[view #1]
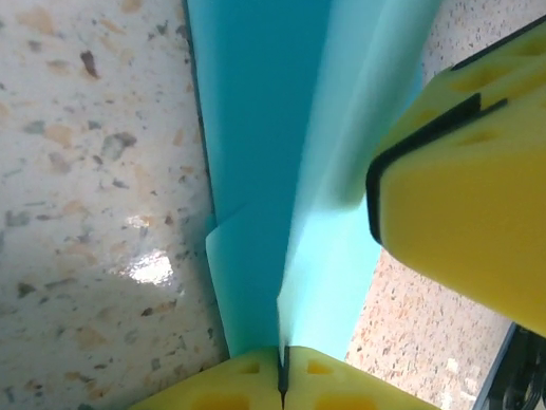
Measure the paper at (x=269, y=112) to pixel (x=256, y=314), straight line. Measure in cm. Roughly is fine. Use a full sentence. The estimated distance from pixel (x=256, y=314) to the paper at (x=269, y=112) is 4 cm.
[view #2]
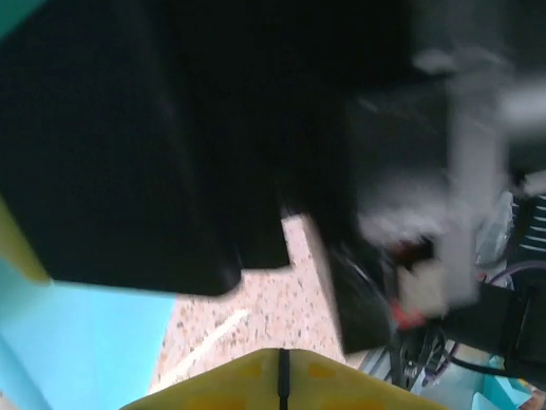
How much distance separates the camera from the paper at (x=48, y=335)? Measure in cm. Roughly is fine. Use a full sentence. The distance between the lens and the paper at (x=48, y=335) is 12 cm.
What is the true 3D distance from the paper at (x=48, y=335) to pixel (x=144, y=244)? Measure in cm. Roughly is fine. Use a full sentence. The distance separating the paper at (x=48, y=335) and pixel (x=144, y=244) is roughly 7 cm.
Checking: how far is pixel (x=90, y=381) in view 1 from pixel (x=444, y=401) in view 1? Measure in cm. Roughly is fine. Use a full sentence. As the crow flies, pixel (x=90, y=381) in view 1 to pixel (x=444, y=401) in view 1 is 20 cm.
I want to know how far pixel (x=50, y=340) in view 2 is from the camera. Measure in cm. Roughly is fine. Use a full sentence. From where the picture was taken, pixel (x=50, y=340) in view 2 is about 12 cm away.
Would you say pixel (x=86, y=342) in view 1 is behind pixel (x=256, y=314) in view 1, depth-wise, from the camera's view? no
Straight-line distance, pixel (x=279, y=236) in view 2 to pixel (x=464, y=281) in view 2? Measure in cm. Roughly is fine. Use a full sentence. The Euclidean distance from pixel (x=279, y=236) in view 2 to pixel (x=464, y=281) in view 2 measures 3 cm.
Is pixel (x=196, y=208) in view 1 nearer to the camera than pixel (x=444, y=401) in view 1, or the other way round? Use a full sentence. In the comparison between pixel (x=444, y=401) in view 1 and pixel (x=196, y=208) in view 1, the closer to the camera is pixel (x=196, y=208) in view 1.
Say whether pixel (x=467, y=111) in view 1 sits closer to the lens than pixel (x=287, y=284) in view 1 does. yes
